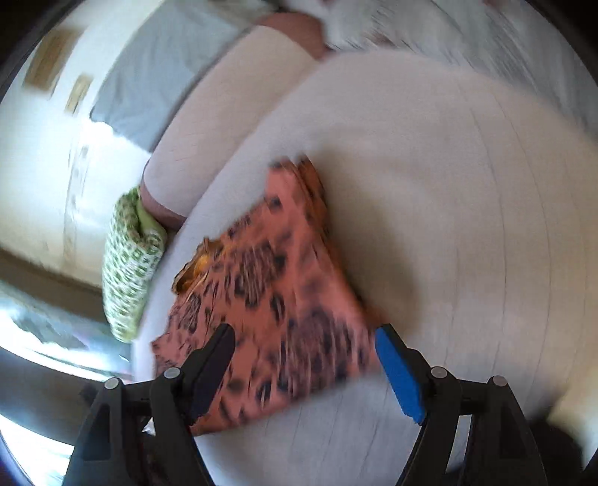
Q1. What depth does the camera see the spot at pixel (380, 275) at? Round it. Reply in plain English.
A1. Close to 18 centimeters.

Q2. I need to know if the garment located at (284, 299) is closer than 30 centimeters to the camera. Return a boolean.
A2. true

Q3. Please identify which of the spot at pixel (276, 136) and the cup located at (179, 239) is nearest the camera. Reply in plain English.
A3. This photo doesn't show any cup.

Q4. Camera distance of the spot at pixel (223, 305)? Round it. Reply in plain English.
A4. The spot at pixel (223, 305) sits about 28 centimeters away.

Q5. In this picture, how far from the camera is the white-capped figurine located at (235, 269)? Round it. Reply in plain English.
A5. I don't see a white-capped figurine.

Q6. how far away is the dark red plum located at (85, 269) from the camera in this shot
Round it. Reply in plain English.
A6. This image doesn't seem to have a dark red plum in it.

